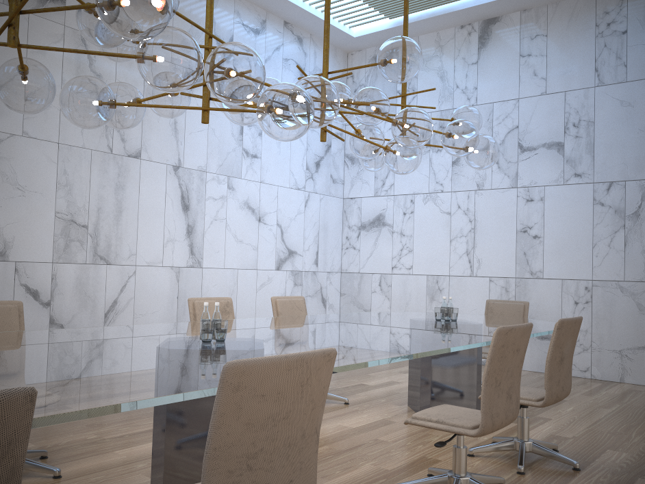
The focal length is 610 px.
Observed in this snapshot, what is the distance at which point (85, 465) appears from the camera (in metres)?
3.76

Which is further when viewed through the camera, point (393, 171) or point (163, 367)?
point (393, 171)

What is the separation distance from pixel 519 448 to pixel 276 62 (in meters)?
6.67

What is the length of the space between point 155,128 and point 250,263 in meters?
2.30

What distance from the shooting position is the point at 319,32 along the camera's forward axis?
31.3 feet

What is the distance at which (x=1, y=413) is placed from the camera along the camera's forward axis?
116 cm

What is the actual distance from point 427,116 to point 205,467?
3.02 meters

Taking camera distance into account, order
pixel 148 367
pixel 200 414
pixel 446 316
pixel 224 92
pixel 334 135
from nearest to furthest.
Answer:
pixel 148 367 → pixel 224 92 → pixel 200 414 → pixel 334 135 → pixel 446 316

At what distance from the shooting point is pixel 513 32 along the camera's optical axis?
8.58m

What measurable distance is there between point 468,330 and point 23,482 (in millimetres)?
3074

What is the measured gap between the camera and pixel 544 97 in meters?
8.25

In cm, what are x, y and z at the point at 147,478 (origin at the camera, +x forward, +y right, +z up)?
(356, -103, -139)

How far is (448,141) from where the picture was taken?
4.49 metres

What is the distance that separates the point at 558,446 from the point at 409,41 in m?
3.12

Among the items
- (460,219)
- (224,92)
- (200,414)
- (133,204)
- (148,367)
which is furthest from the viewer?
(460,219)

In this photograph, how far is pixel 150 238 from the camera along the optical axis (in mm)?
7252

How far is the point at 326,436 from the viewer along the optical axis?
4.59 meters

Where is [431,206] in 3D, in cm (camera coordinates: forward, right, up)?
(922, 166, 54)

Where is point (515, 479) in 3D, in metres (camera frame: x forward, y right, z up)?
(3.73, 1.19, -1.47)

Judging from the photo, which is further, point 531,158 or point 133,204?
point 531,158

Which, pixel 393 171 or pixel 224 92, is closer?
pixel 224 92

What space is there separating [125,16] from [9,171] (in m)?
4.45

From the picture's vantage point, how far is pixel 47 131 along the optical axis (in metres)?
6.28
